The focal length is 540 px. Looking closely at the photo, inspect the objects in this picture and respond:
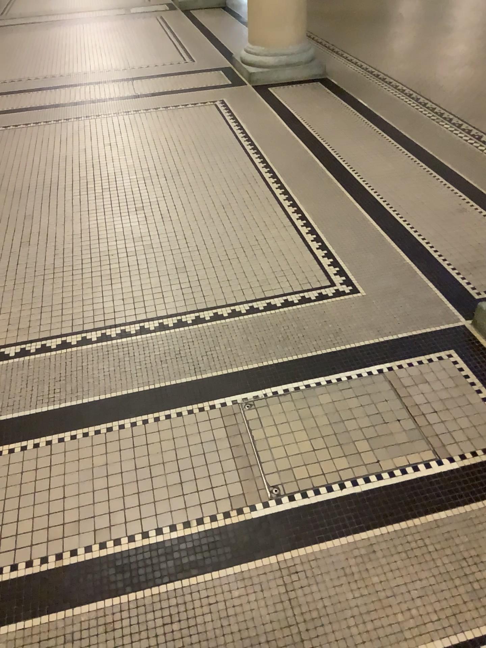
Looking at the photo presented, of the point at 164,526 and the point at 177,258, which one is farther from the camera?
the point at 177,258

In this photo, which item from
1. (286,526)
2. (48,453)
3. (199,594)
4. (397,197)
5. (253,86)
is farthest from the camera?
(253,86)

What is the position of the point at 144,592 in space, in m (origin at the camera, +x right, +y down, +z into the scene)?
(-0.25, 0.71, 1.38)

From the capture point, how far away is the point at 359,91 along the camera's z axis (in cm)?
477

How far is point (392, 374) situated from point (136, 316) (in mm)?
1094

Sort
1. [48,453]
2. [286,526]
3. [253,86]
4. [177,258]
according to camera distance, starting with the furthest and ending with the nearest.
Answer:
[253,86], [177,258], [48,453], [286,526]

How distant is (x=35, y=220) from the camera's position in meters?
3.08

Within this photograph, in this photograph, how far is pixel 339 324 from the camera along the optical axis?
222cm

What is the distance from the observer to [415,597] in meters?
1.36

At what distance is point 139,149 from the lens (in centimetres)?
386

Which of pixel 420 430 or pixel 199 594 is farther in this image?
pixel 420 430

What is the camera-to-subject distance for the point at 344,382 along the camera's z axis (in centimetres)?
196

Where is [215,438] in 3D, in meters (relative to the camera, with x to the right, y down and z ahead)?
(-0.09, 0.40, 1.79)

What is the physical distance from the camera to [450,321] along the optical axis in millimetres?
2178

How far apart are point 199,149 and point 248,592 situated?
3088mm

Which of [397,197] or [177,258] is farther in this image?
[397,197]

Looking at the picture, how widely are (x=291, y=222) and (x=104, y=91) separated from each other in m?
2.95

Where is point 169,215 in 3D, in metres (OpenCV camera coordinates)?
(-0.41, -0.58, 3.03)

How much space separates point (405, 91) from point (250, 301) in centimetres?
327

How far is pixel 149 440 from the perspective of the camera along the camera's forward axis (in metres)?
1.80

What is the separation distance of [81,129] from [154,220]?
1775 millimetres

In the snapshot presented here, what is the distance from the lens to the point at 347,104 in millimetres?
4488

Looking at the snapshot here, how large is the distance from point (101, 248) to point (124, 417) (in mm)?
1201
